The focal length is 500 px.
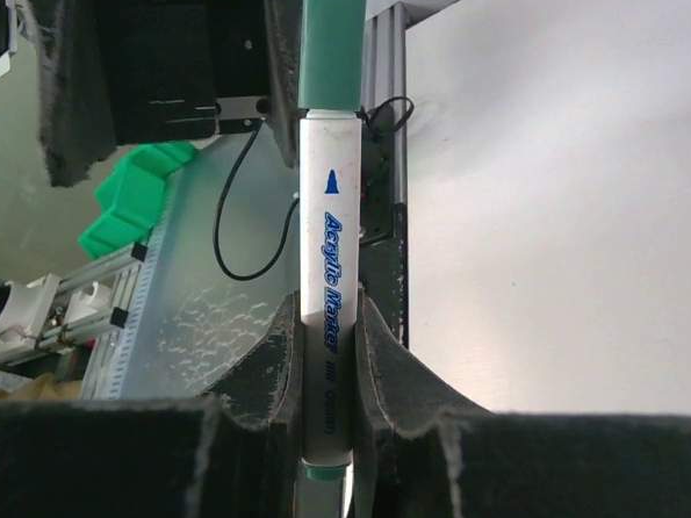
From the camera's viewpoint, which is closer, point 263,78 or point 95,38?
point 95,38

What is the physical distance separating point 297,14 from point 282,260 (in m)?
0.483

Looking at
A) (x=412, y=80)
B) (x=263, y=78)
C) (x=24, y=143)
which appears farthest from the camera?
(x=24, y=143)

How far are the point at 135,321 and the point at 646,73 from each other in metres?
0.729

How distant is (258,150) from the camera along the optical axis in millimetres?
785

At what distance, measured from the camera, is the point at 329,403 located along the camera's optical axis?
0.372 feet

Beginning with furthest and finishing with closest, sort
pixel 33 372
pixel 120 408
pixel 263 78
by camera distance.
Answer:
pixel 33 372 → pixel 263 78 → pixel 120 408

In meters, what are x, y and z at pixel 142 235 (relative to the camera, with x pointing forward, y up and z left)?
(0.872, 0.042, 0.358)

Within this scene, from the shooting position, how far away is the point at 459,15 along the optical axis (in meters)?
0.636

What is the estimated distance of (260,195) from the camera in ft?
2.353

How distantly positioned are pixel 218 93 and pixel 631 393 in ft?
1.058

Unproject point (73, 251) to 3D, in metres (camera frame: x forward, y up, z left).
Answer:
(1.896, 0.029, 1.046)

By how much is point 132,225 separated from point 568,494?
0.903 metres

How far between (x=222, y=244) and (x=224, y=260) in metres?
0.035

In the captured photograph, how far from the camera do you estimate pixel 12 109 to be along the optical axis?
1418 mm

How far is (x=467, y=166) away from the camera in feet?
1.696

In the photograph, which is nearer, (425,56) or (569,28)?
(569,28)

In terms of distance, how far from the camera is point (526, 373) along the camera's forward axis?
0.387 m

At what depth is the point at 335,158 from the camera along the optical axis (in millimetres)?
103

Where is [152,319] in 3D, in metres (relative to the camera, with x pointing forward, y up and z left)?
(0.745, -0.091, 0.289)

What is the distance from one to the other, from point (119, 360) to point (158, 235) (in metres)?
0.224

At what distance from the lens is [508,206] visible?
0.466 m

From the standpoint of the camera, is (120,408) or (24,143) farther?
(24,143)
